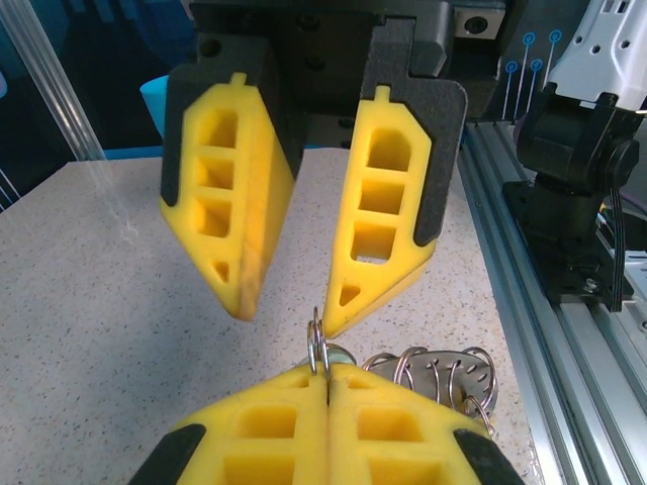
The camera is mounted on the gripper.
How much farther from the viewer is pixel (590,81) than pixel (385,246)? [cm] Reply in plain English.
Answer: 20.4 cm.
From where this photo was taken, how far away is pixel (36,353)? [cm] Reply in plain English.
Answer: 37.6 cm or so.
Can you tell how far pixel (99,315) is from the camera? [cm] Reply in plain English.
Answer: Close to 40.8 cm.
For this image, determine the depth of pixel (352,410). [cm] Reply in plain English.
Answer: Its depth is about 6.9 cm.
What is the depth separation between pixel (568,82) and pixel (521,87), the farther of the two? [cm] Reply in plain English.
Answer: My estimate is 30.0 cm.
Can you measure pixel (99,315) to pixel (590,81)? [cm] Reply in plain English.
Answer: About 50.1 cm apart.
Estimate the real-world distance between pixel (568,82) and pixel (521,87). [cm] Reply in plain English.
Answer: Close to 34.0 cm.
